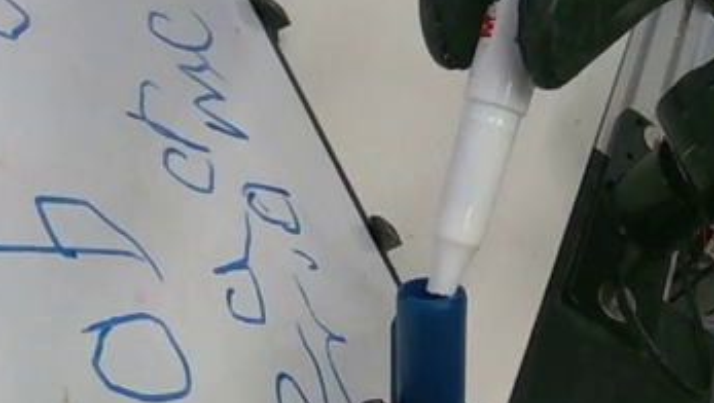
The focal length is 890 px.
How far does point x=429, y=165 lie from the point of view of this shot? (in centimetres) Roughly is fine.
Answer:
57 cm.
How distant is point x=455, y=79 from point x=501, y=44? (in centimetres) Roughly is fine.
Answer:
50 cm.
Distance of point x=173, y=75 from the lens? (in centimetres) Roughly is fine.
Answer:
41 cm.
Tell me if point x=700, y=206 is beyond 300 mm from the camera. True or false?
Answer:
True.
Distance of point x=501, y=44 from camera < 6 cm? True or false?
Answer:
False.
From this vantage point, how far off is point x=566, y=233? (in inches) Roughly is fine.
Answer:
23 in.
